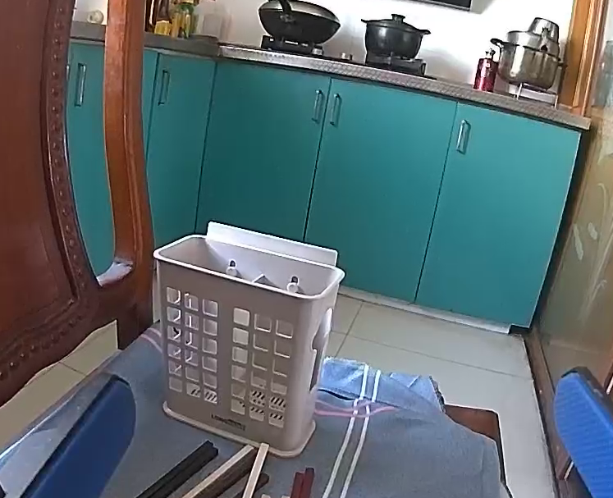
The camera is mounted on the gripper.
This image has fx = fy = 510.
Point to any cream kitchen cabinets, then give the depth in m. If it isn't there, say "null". null
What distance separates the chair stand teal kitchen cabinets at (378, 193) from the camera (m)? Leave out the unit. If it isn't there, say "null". 1.65
